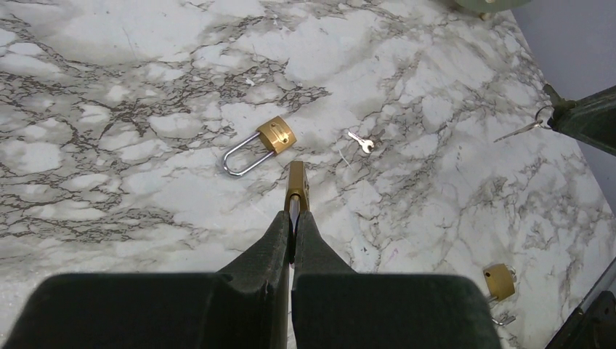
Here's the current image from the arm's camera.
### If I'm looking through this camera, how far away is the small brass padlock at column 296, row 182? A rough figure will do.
approximately 156 millimeters

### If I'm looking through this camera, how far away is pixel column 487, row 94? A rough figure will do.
approximately 507 millimeters

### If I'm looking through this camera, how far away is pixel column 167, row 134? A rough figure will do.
approximately 250 millimeters

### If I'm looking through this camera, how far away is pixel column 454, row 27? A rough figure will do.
approximately 520 millimeters

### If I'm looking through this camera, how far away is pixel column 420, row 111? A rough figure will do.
approximately 411 millimeters

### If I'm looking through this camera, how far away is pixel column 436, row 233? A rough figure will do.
approximately 360 millimeters

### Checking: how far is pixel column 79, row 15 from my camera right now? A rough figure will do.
approximately 244 millimeters

